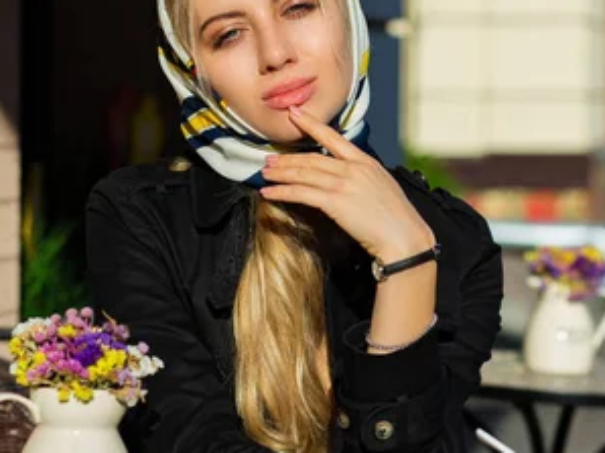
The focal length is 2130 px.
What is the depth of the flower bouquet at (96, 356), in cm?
260.9
